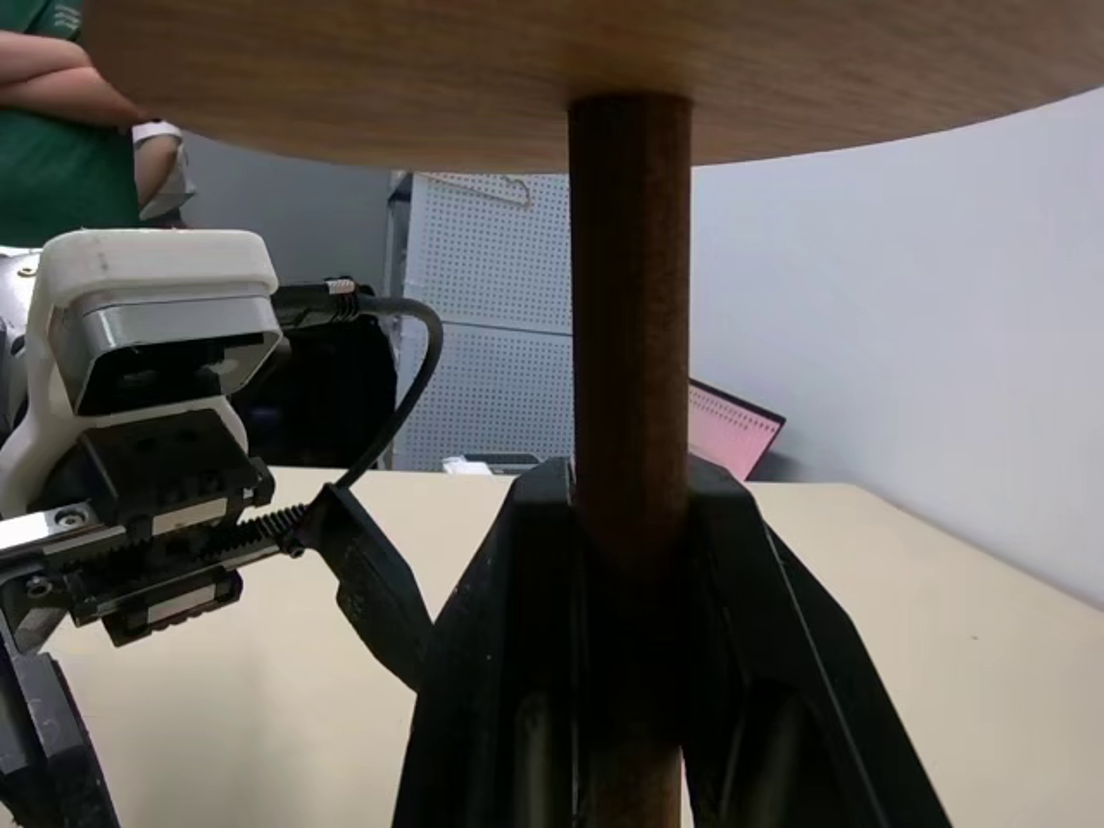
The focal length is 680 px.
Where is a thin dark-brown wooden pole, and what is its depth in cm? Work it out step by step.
Location: (630, 138)
Edge pixels: (577, 461), (685, 461)
Size in the image = 685 - 577 = 108 px
Actual size ~ 1.1 cm
Depth = focal length * actual size / size in the image = 680 * 1.1 / 108 = 6.9 cm
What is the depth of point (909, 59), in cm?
6.5
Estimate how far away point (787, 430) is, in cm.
91.9
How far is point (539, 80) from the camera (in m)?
0.067
